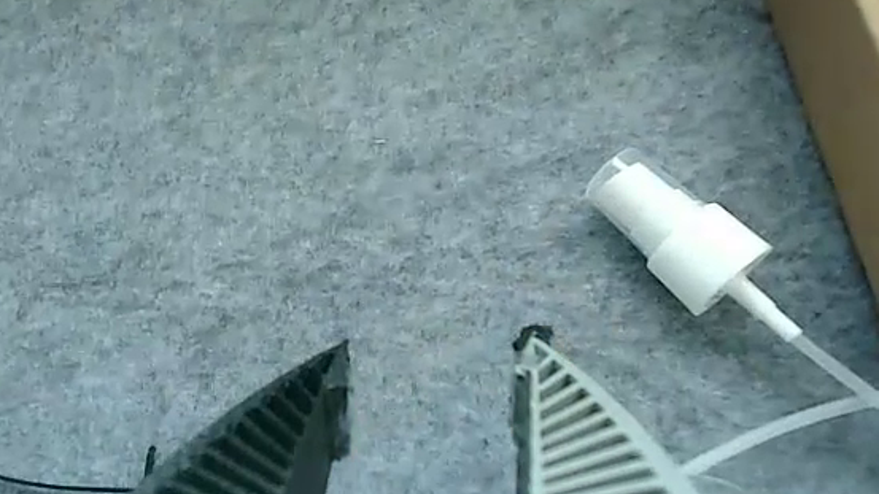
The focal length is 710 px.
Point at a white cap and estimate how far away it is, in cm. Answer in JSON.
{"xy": [700, 250], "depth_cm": 16.6}
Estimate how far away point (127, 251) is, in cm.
21.9
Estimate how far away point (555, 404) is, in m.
0.108
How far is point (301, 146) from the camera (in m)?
0.219
